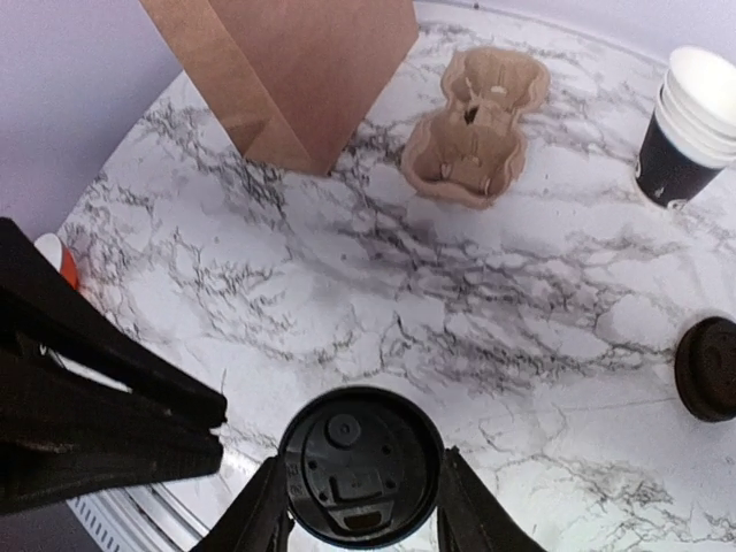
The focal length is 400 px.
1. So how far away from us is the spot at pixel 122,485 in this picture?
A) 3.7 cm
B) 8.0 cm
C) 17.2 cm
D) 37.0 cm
B)
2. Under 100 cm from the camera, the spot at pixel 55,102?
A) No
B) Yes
B)
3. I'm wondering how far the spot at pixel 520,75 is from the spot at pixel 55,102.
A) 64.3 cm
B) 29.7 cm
A)
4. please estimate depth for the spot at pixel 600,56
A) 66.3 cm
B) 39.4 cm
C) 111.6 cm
B)
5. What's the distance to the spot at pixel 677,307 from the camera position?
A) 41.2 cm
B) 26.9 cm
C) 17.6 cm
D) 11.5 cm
B)
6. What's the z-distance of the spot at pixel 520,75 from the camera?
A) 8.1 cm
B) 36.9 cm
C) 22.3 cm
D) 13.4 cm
B)
